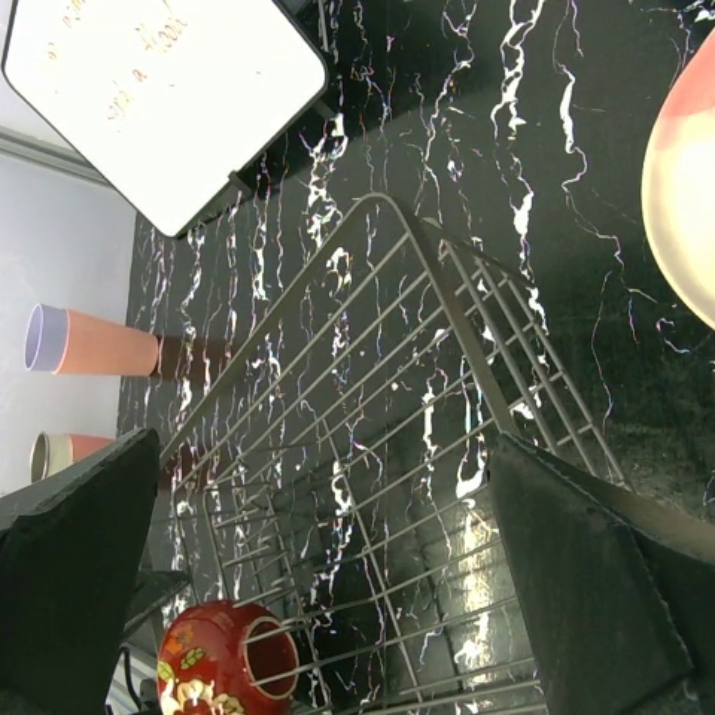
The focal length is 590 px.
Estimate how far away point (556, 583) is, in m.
0.103
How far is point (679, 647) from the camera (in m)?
0.066
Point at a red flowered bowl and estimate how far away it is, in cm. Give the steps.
Location: (224, 666)
Opposite edges: (160, 657), (297, 657)
Span in pixels = 297 - 160 = 137 px
Real span ~ 10.2 cm
Distance = focal length * real span / span in pixels = 590 * 10.2 / 137 = 43.9 cm
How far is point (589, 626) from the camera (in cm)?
9.0
